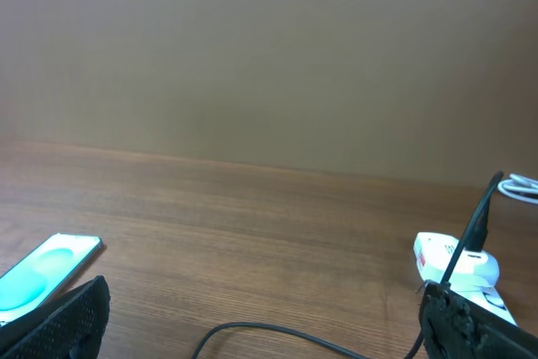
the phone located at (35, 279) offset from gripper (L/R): Left 24.2 cm.
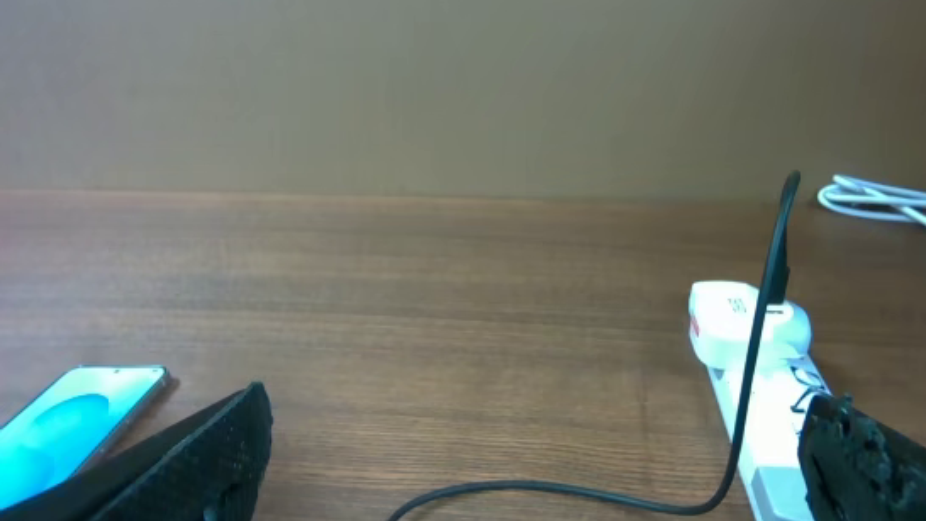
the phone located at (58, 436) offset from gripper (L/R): Left 27.2 cm.
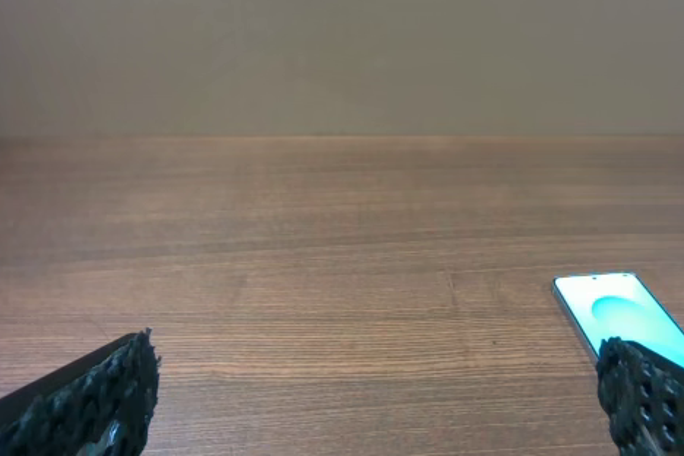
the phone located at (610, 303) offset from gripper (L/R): Right 16.3 cm.
